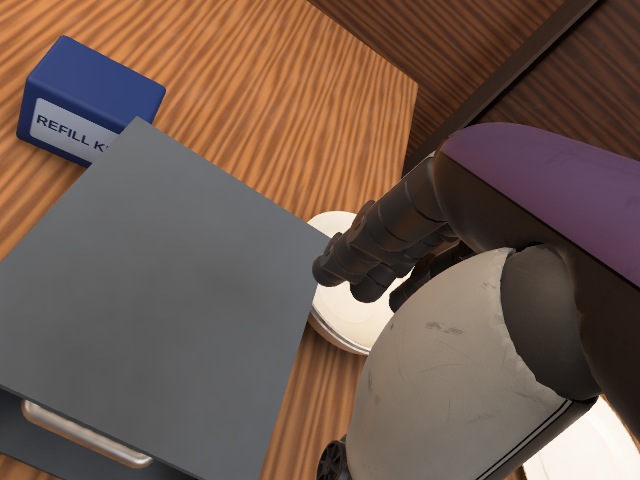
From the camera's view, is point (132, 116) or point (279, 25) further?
point (279, 25)

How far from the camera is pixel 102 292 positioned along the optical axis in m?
0.368

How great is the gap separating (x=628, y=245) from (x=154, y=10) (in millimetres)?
852

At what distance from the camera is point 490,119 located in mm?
1408

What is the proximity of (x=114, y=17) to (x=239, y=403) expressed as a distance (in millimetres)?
623

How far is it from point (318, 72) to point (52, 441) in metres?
0.760

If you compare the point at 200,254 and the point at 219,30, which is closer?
the point at 200,254

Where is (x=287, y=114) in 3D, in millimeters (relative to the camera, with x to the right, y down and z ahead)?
(-53, -206, 845)

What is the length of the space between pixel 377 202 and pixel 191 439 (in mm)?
208

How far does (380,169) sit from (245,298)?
20.90 inches

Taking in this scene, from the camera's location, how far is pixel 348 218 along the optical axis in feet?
2.290

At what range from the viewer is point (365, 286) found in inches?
13.72

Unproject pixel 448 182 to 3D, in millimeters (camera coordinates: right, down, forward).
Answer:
(46, -21, 184)

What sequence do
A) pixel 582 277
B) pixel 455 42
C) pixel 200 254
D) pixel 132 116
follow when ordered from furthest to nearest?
pixel 455 42 → pixel 132 116 → pixel 200 254 → pixel 582 277

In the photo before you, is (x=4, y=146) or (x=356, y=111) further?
(x=356, y=111)

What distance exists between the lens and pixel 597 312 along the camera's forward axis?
0.343ft

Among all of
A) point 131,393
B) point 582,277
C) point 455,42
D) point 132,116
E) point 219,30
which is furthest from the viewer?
point 455,42

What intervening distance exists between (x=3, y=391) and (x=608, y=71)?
1.378 metres

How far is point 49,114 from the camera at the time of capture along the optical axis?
0.527 m

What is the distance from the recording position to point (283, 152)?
78.7cm

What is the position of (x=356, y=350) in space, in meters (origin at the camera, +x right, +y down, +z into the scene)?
(0.041, 0.125, 0.585)

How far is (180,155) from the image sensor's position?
479 mm

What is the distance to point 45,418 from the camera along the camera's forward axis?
380 mm
